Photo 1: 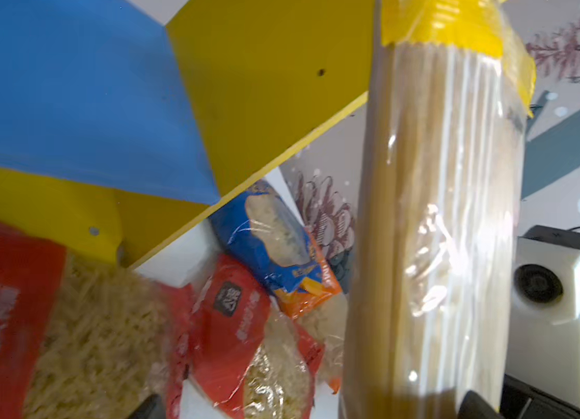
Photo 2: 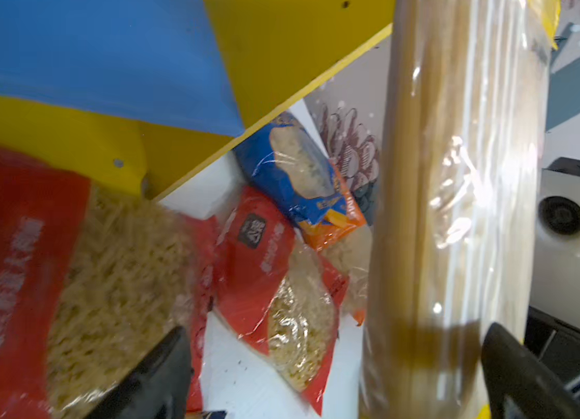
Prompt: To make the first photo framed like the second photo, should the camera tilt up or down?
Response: down

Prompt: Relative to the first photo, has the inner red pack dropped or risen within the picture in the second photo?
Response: risen

